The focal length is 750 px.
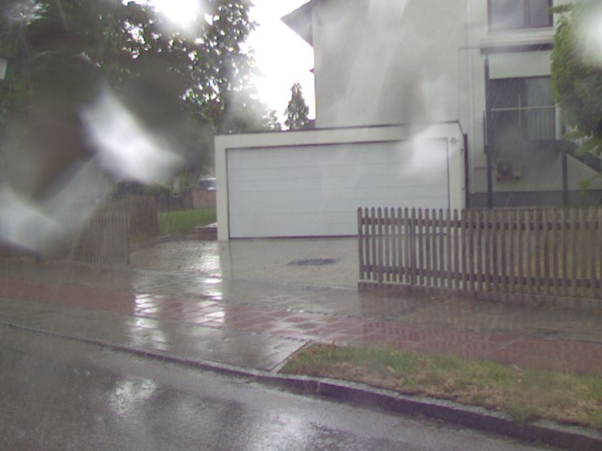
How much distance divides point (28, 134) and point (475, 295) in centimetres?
1397

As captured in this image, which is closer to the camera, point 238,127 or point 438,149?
point 438,149

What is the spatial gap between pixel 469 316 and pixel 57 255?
944 centimetres

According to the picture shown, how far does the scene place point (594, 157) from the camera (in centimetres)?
2075

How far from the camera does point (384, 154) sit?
17827mm

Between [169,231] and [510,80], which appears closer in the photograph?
[169,231]

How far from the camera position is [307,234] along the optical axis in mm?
18367

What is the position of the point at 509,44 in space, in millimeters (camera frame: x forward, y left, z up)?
(22706, -6359, 5372)

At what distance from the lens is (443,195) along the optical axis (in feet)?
57.6

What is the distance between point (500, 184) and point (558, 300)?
14.9 meters

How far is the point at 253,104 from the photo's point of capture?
70.4 ft

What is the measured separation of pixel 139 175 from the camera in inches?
1693

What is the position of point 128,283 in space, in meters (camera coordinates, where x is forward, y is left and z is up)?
(13.09, 2.99, -0.97)

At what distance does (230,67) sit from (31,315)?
13.0m

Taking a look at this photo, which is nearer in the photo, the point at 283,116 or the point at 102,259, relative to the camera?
the point at 102,259

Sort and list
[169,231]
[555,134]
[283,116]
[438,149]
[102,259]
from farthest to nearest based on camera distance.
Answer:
[283,116]
[555,134]
[169,231]
[438,149]
[102,259]

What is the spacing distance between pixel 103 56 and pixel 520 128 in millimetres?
12534

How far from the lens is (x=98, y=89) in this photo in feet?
67.7

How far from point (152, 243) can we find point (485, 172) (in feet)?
34.8

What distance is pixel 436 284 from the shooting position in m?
9.88

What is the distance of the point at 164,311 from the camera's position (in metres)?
9.71

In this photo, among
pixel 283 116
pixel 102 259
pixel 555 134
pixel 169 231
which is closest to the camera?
pixel 102 259

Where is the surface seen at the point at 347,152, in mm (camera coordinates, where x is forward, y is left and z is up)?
(18064, -1129, 1711)
